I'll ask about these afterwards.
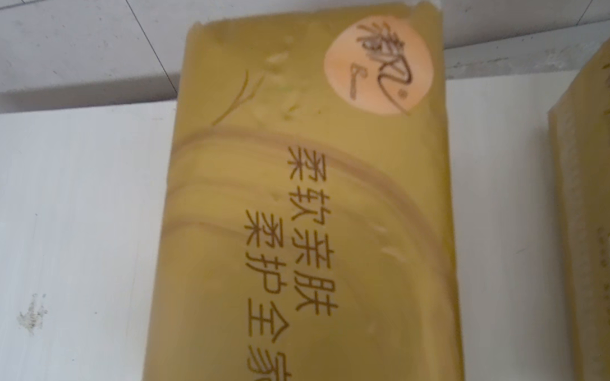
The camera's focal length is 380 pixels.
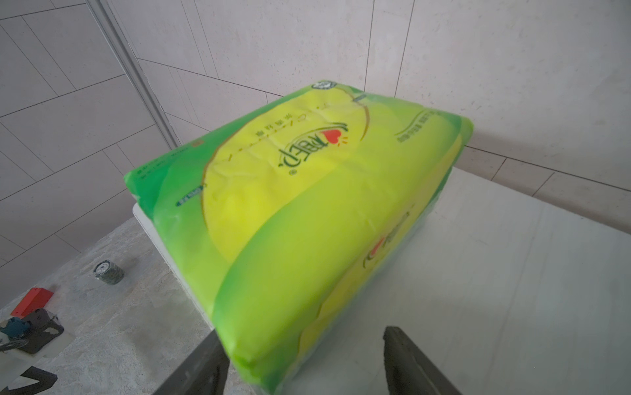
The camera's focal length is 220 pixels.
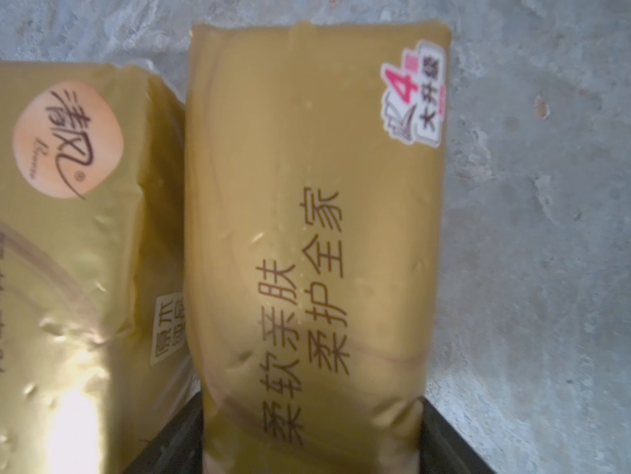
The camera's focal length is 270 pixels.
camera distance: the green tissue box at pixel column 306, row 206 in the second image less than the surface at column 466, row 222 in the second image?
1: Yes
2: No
1
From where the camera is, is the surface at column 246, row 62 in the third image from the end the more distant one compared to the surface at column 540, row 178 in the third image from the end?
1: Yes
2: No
2
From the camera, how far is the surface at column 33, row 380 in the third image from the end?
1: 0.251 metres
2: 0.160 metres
2
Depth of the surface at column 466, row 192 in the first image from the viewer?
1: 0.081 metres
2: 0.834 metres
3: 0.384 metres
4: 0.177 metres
4
